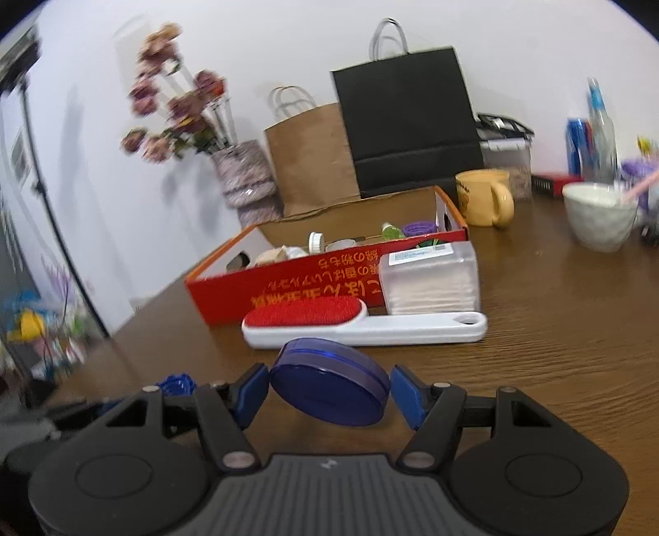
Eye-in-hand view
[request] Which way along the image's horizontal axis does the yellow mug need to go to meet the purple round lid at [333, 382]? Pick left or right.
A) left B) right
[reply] A
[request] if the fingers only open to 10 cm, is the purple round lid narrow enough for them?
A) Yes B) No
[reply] A
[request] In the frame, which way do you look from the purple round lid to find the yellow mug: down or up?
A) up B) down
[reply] A
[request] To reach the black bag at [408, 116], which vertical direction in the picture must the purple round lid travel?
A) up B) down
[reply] A
